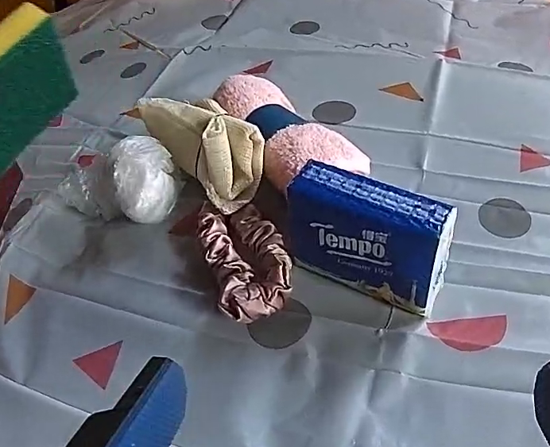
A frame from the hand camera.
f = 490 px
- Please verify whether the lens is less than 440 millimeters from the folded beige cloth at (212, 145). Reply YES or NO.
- YES
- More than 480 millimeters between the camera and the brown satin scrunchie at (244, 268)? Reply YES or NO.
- NO
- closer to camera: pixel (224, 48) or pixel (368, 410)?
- Pixel (368, 410)
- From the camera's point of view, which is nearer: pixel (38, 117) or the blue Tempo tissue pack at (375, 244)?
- The blue Tempo tissue pack at (375, 244)
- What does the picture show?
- A blue Tempo pack, a satin scrunchie, a beige cloth, a banded pink roll and crumpled clear plastic are grouped on a patterned tablecloth.
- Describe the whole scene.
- A small group of items sits on a light grey tablecloth printed with triangles, ovals and squiggles. There is a blue Tempo pack, a shiny brownish-pink scrunchie, a folded beige cloth, a fluffy pink roll with a dark blue band and a crumpled clear plastic bundle. A green and yellow sponge-like piece shows at the upper left, and blue and black parts show at the bottom edge.
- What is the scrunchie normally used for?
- Tying back hair
